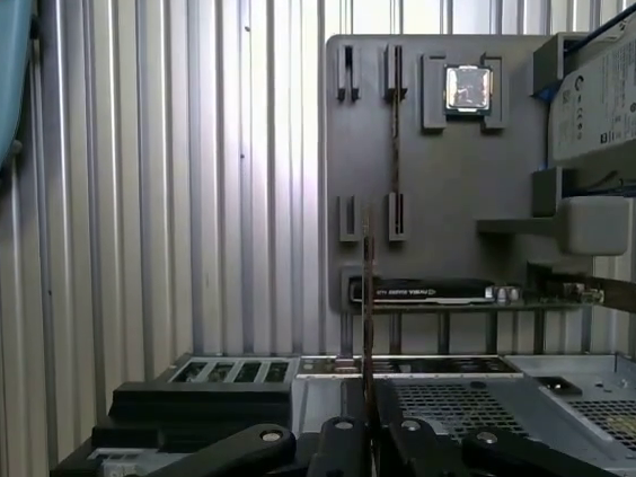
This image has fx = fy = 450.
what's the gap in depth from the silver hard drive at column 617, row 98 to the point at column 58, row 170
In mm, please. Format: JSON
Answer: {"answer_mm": 95}
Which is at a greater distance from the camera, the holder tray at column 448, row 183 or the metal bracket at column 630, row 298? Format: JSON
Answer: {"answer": "holder tray"}
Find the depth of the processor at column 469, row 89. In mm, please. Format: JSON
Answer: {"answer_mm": 329}
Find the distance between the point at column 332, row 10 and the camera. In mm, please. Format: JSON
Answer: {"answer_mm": 349}
